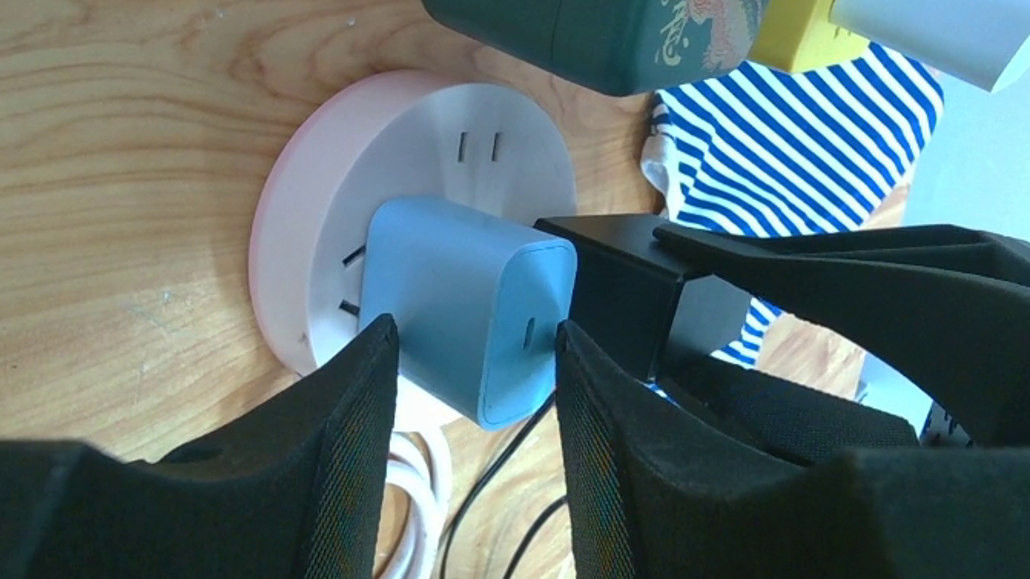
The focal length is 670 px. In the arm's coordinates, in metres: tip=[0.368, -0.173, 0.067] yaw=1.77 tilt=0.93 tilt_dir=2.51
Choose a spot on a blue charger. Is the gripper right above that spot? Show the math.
Blue charger: at (467, 274)
Spot straight below the gripper: (473, 321)
Error right in the image ≈ -0.007 m
Error up in the image ≈ 0.015 m
Image right, in the arm's axes = (cos(yaw), sin(yaw)) = (cos(1.77), sin(1.77)) = (-0.198, 0.980)
Image up, in the arm's axes = (-sin(yaw), cos(yaw)) = (-0.980, -0.198)
Move = error right × image right + error up × image up = -0.007 × (-0.198, 0.980) + 0.015 × (-0.980, -0.198) = (-0.013, -0.010) m
New position = tip + move = (0.368, -0.173) + (-0.013, -0.010) = (0.355, -0.183) m
Length of the move = √((-0.013)² + (-0.010)²) = 0.016 m
Lined up (within 0.02 m)? 0.016 < 0.02, so yes
